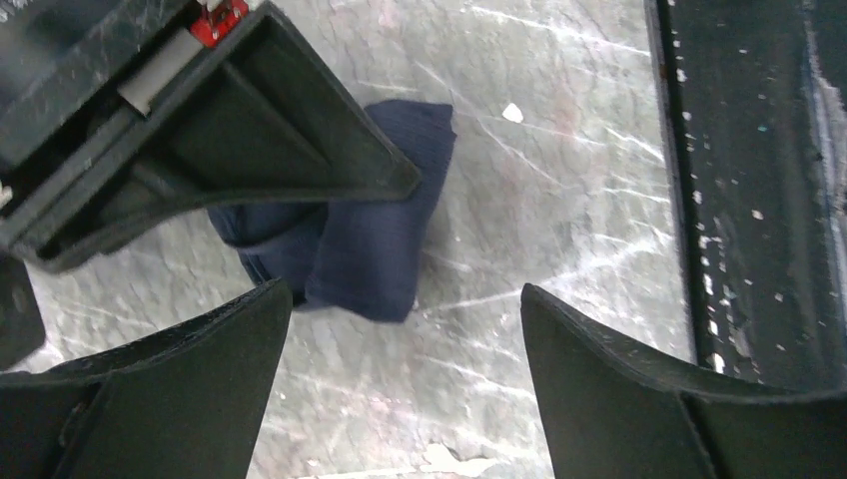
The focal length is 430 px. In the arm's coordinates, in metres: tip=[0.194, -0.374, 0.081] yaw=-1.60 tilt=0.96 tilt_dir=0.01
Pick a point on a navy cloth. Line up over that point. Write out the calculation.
Navy cloth: at (340, 246)
Going straight down, the gripper lands at: (411, 289)
Gap right in the image ≈ -0.029 m
Gap up in the image ≈ 0.017 m
Image right, in the arm's axes = (cos(yaw), sin(yaw)) = (cos(-1.60), sin(-1.60)) = (-0.029, -1.000)
Image up, in the arm's axes = (-sin(yaw), cos(yaw)) = (1.000, -0.029)
Move = gap right × image right + gap up × image up = -0.029 × (-0.029, -1.000) + 0.017 × (1.000, -0.029) = (0.018, 0.029) m
Goal = tip + move = (0.194, -0.374) + (0.018, 0.029) = (0.212, -0.345) m
Distance to move = √(0.018² + 0.029²) = 0.034 m
Lined up before moving (within 0.02 m)? 0.034 ≥ 0.02, so no
